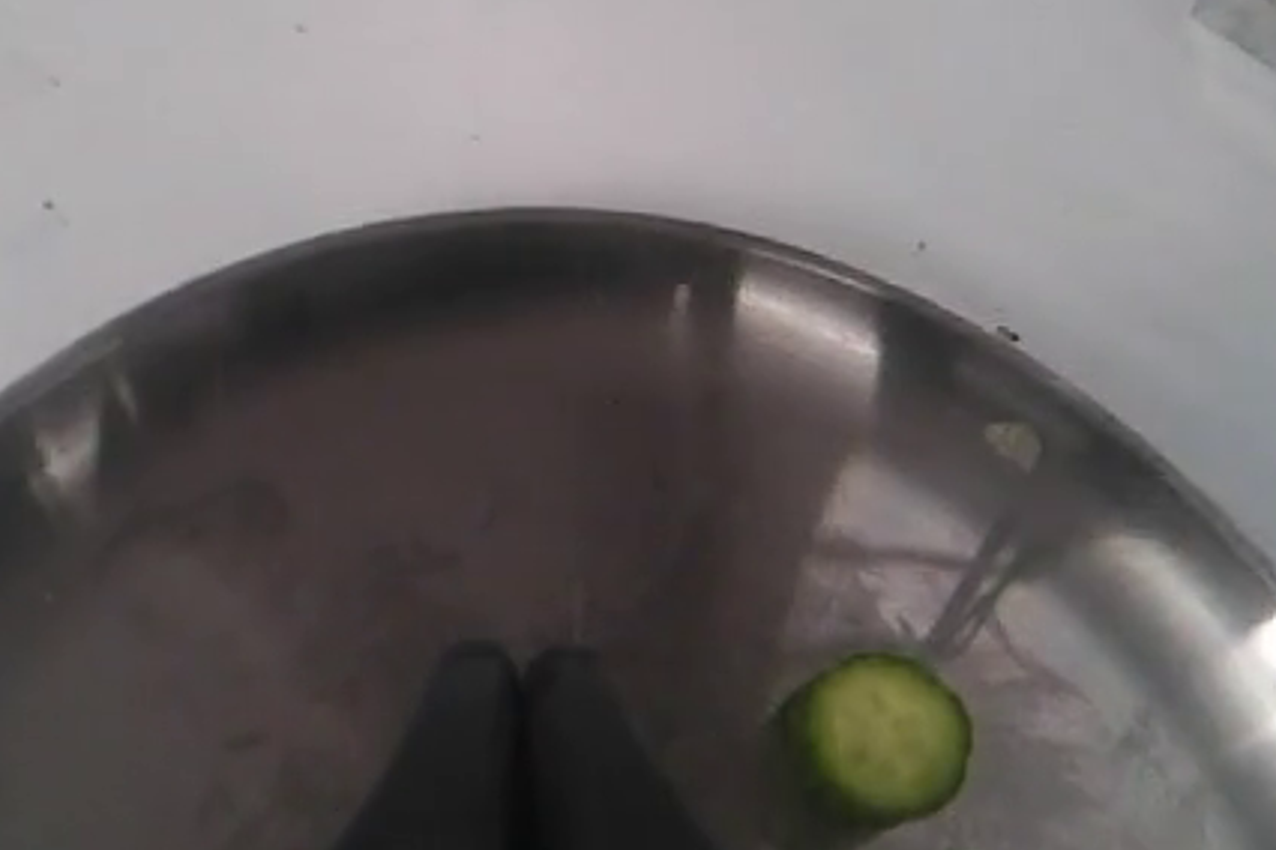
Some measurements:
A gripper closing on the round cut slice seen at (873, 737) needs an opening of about 3 cm.
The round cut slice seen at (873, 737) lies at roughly 21 cm from the camera.
